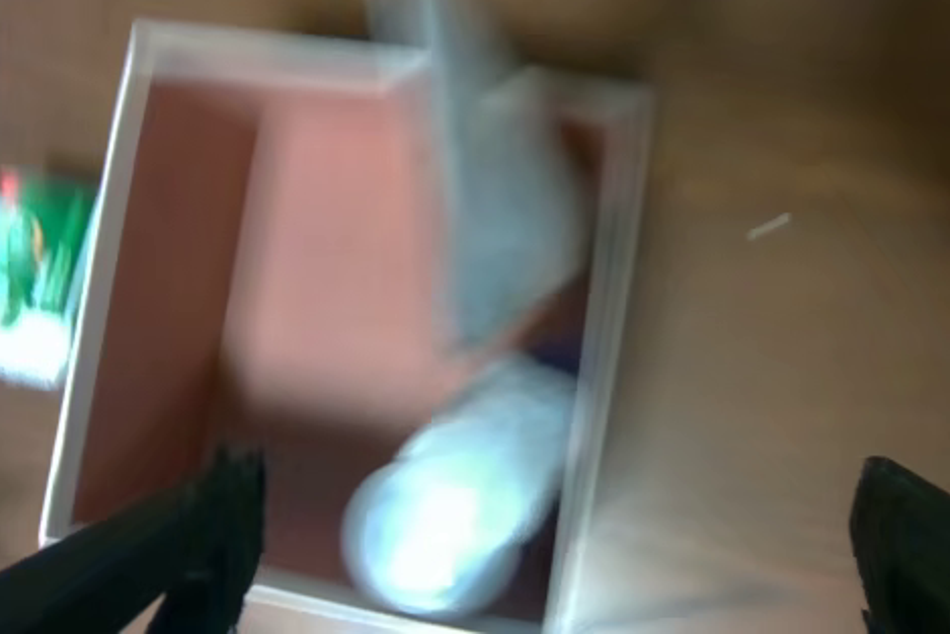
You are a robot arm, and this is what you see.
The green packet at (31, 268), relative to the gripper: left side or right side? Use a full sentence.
Measured against the claw, the green packet at (31, 268) lies left.
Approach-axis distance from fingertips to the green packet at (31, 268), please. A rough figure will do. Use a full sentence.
For the fingertips to be even with the green packet at (31, 268), the arm must advance 0.22 m.
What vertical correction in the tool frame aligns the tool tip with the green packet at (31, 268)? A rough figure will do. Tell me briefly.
Shift 0.06 m down.
